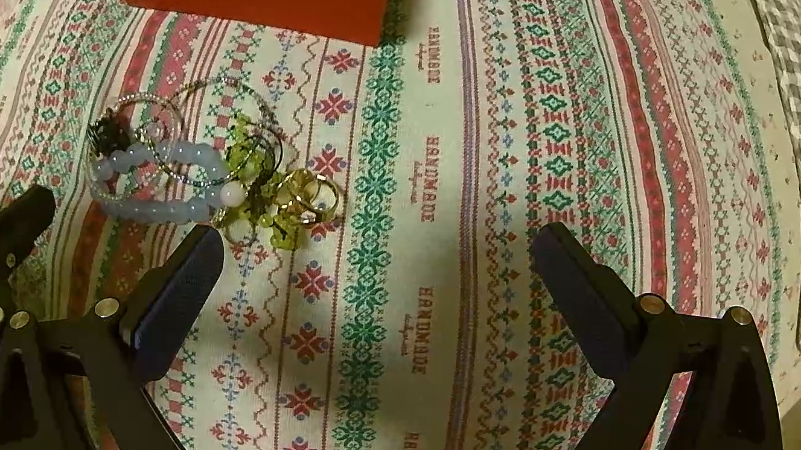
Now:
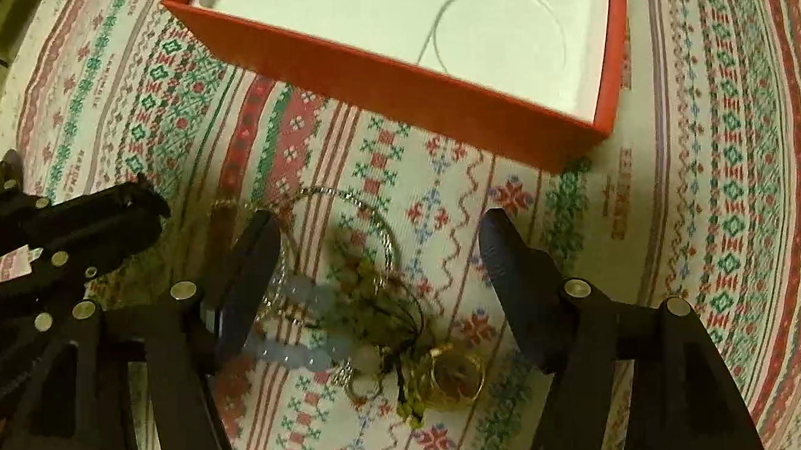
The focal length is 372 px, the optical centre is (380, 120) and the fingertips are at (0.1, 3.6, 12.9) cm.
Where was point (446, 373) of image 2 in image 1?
[307, 204]
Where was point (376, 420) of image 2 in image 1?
[255, 269]
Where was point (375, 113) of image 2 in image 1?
[241, 21]
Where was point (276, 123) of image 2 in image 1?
[168, 36]
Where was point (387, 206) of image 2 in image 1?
[248, 77]
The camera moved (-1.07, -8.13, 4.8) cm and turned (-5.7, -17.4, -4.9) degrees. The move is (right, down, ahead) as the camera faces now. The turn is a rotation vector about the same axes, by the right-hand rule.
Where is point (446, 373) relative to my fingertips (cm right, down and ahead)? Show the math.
Same point in image 1: (307, 204)
Lens distortion: too large to triangulate
Depth by eye ≈ 12.3 cm
Right of the camera ≈ 2.7 cm
Down from the camera ≈ 10.2 cm
From the fingertips = (right, down, depth) - fingertips = (2.7, 10.2, 12.3) - (0.1, 3.6, 12.9) = (2.6, 6.6, -0.6) cm
Between the fingers? no
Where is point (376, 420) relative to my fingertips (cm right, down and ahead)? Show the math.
Same point in image 1: (255, 269)
Lens distortion: too large to triangulate
Depth by eye ≈ 12.0 cm
Right of the camera ≈ -0.2 cm
Down from the camera ≈ 12.8 cm
From the fingertips = (right, down, depth) - fingertips = (-0.2, 12.8, 12.0) - (0.1, 3.6, 12.9) = (-0.3, 9.2, -0.9) cm
Between the fingers? no
